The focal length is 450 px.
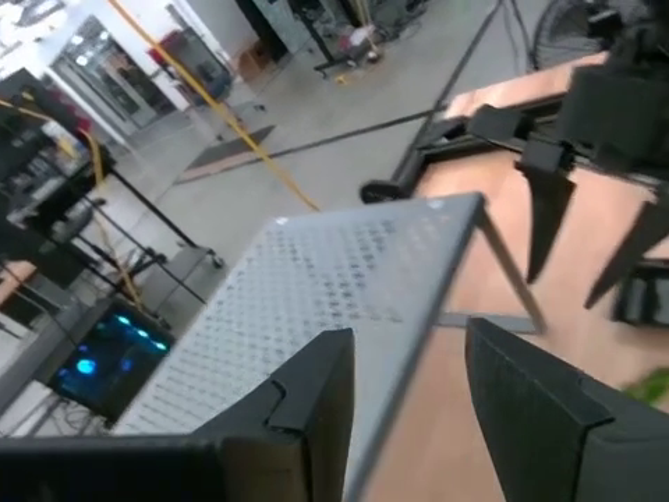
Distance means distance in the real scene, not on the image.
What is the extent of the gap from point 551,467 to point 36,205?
272.9 cm

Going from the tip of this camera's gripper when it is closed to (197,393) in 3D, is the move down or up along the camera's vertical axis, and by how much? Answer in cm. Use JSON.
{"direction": "down", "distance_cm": 7.8}

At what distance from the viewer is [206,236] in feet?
11.058

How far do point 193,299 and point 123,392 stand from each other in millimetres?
692

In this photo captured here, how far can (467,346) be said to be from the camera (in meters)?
0.101

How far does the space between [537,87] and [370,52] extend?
3.829 meters

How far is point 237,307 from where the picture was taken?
36.3 cm

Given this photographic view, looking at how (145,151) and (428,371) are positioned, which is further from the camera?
(145,151)

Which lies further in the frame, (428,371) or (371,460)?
(428,371)

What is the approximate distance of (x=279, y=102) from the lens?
4982 millimetres

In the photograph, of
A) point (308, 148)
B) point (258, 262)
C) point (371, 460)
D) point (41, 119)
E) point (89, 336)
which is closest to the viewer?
point (371, 460)

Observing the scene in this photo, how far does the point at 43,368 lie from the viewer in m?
2.057

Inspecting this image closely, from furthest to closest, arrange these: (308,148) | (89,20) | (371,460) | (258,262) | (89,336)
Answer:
(89,20), (308,148), (89,336), (258,262), (371,460)

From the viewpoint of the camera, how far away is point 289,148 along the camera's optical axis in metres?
3.769

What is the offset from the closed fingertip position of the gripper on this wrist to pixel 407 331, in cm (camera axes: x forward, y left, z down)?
(13.1, -2.2, 2.3)

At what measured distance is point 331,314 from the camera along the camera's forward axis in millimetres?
288

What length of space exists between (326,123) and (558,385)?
3.766m

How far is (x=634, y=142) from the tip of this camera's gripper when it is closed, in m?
0.191

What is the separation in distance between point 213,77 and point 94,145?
296.4cm

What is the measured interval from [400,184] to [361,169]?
2.149 meters

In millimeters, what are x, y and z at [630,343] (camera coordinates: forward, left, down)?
(316, -218, 68)

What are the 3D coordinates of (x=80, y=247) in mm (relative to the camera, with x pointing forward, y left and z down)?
(2972, 1621, -21)

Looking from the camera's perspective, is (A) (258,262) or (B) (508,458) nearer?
(B) (508,458)

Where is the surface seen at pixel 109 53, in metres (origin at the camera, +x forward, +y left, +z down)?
(5.071, 2.451, -2.154)

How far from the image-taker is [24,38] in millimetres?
4702

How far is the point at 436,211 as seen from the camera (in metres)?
0.300

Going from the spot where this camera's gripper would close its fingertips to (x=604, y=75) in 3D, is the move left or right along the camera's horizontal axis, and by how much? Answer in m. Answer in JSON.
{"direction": "right", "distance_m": 0.117}
